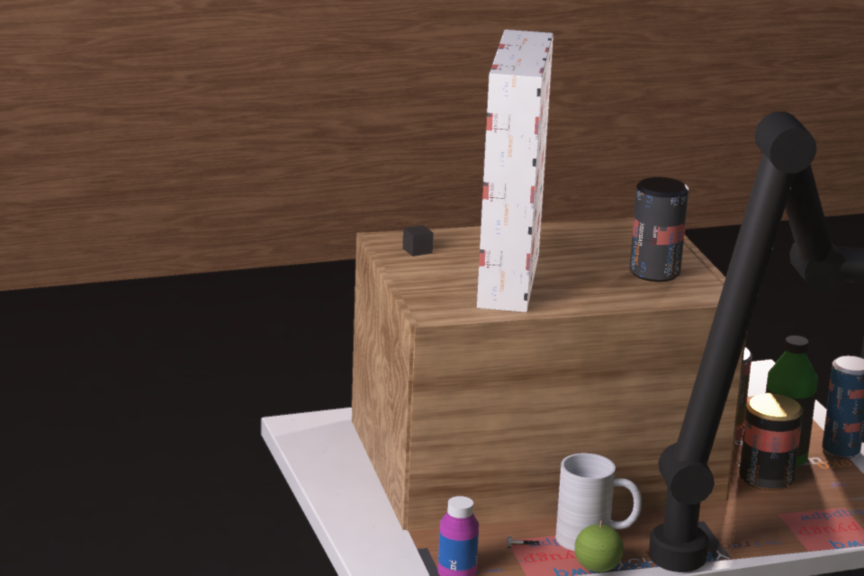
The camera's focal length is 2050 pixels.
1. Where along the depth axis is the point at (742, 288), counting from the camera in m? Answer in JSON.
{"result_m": 2.38}
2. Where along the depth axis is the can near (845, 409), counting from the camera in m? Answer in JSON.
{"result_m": 2.77}
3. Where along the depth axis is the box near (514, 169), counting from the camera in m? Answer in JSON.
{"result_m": 2.45}
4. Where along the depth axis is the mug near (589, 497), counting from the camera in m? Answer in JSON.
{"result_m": 2.51}
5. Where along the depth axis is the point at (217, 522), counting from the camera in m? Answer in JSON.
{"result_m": 3.77}
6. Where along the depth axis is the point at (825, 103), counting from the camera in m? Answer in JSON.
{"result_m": 5.21}
